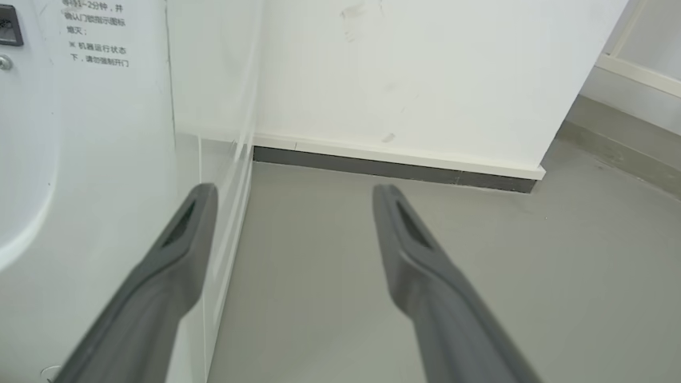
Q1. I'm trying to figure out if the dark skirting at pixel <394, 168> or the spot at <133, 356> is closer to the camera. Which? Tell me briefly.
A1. Looks like the spot at <133, 356>.

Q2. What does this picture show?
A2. Two grey gripper fingers reach over a plain grey floor, with a white machine bearing printed Chinese text on the left and white walls behind.

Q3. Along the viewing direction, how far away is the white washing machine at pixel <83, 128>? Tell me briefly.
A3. 8.2 in from the camera.

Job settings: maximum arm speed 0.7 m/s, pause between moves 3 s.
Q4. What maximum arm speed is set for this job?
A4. The maximum arm speed is set to 0.7 m/s.

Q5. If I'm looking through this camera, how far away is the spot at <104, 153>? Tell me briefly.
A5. Estimated at 8.7 in.

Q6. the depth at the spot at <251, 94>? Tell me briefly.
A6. Depth: 25.2 in.

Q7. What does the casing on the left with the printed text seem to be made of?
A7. White plastic or painted metal

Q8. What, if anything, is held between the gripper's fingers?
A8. Nothing

